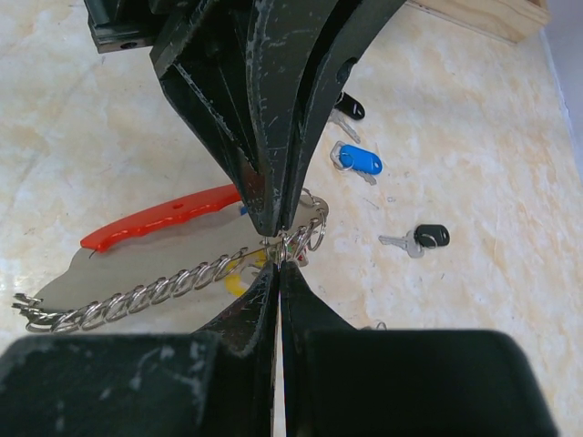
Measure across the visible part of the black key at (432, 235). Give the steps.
Actual size ≈ 2.4 cm
Edges: (432, 224), (432, 248)
Apparent size = 248 - 224 = 24 px
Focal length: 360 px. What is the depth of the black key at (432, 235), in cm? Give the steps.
Distance from the camera = focal length * actual size / apparent size = 360 * 2.4 / 24 = 36.0 cm
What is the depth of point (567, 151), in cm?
52.9
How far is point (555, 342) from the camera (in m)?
0.406
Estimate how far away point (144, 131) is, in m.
0.244
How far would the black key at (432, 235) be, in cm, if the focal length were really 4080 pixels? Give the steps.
Distance from the camera = focal length * actual size / apparent size = 4080 * 2.4 / 24 = 408.0 cm
